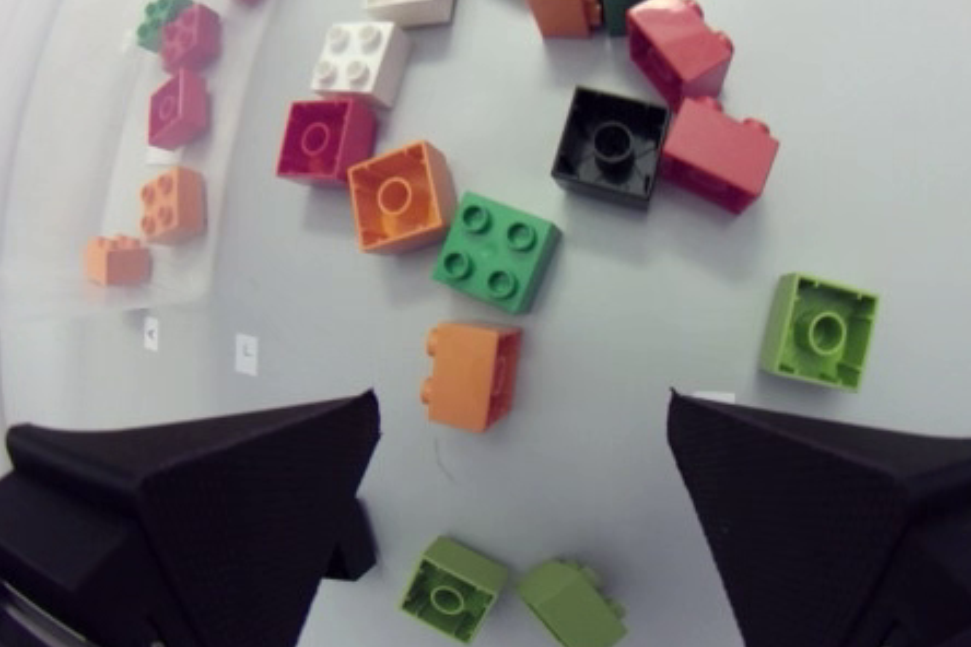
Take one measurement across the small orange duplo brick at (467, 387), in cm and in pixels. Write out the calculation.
True span ≈ 3.2 cm
Edge pixels: (463, 427), (476, 323)
Span in the image = √((476 − 463)² + (427 − 323)²) = 105 px
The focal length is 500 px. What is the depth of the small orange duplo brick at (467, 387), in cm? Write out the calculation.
Distance from the camera = focal length × true span / span in the image = 500 × 3.2 / 105 = 15.2 cm
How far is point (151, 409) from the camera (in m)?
0.222
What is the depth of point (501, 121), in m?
0.179
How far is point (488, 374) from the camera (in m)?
0.144
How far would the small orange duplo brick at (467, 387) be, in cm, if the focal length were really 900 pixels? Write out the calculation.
Distance from the camera = focal length × true span / span in the image = 900 × 3.2 / 105 = 27.4 cm
